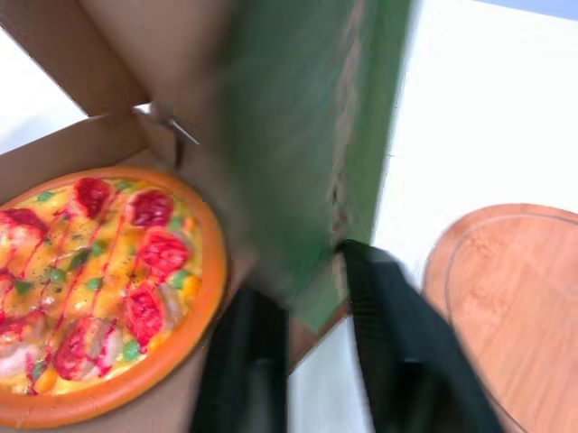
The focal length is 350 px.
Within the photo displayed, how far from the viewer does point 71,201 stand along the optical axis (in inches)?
9.76

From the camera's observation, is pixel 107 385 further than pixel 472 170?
No

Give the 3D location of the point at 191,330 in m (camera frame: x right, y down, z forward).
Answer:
(-0.056, 0.065, 0.202)

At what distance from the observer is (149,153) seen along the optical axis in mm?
286

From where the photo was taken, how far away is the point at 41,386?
181 mm

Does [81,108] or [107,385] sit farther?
[81,108]

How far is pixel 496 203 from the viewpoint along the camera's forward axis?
297 millimetres

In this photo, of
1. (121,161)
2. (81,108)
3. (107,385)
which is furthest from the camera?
(121,161)

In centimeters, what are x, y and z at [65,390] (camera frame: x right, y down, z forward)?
(-11.5, 8.9, 18.0)

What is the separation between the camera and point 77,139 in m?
0.25

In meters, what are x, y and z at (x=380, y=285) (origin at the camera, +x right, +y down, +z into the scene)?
(0.018, 0.014, 0.071)

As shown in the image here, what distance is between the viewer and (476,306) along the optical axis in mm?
232

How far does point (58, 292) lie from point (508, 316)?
0.28 metres

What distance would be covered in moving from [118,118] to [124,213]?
70 millimetres

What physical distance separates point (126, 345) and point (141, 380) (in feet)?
0.07

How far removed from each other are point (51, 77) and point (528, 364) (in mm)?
339

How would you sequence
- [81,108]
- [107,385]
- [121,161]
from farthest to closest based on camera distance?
1. [121,161]
2. [81,108]
3. [107,385]

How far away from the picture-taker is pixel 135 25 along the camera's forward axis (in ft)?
0.67

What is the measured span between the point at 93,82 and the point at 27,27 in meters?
0.04

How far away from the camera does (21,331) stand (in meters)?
0.20

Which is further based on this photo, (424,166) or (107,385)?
(424,166)

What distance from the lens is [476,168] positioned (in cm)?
32.2

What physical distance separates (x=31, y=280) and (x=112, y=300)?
54mm
